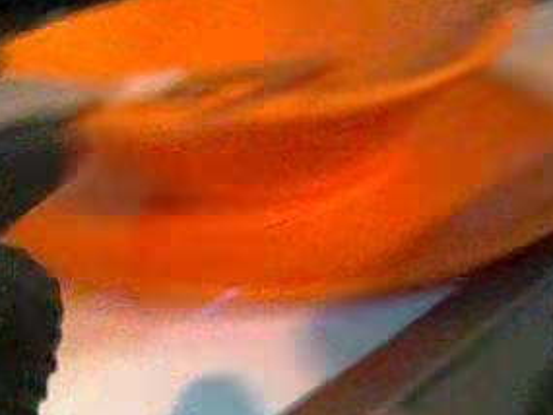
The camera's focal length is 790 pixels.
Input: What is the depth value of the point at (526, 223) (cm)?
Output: 24.7
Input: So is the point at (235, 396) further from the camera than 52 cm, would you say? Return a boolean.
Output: false
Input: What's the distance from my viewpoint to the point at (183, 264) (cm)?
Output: 26.4
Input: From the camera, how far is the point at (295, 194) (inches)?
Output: 10.7
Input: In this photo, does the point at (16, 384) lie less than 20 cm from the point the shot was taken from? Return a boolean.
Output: true
